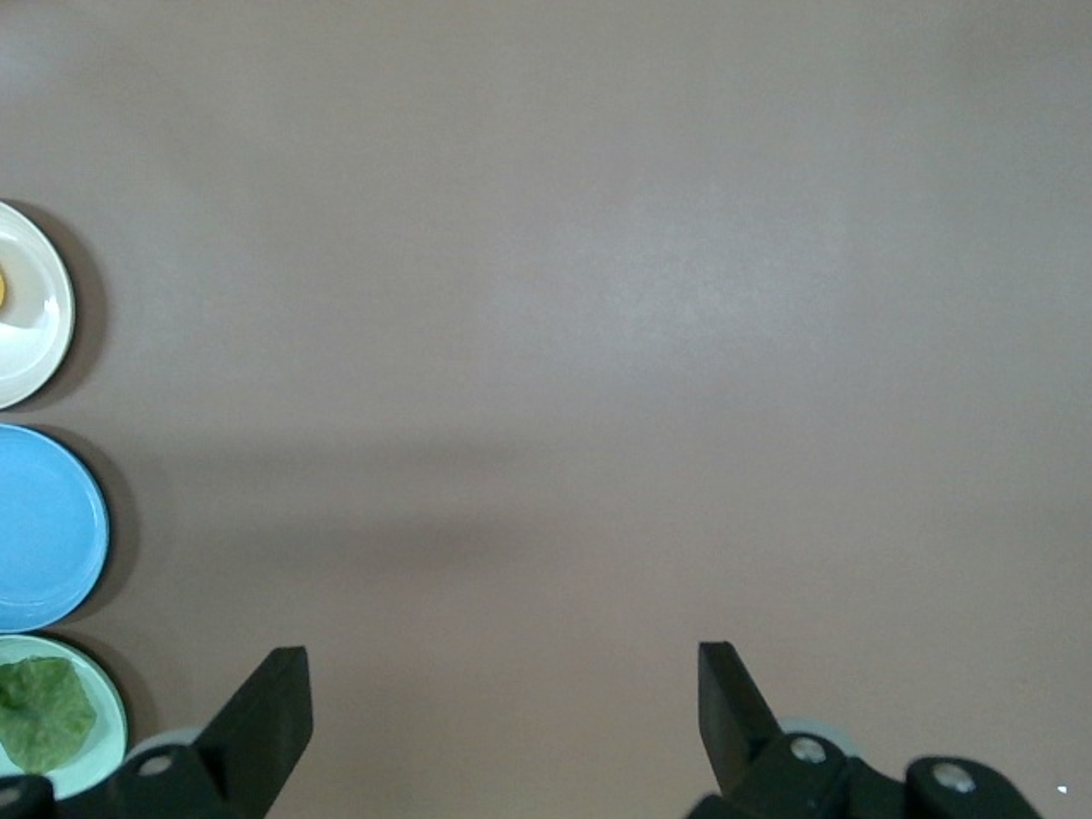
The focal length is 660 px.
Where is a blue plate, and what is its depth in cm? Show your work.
Pixel: (55, 524)
Edge pixels: (54, 441), (54, 621)
Apparent size = 621 − 441 = 180 px
Actual size ≈ 17.2 cm
Depth = focal length × actual size / apparent size = 660 × 17.2 / 180 = 63.1 cm
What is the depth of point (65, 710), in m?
0.635
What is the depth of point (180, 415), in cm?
62.0
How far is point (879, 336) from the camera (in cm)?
60.0
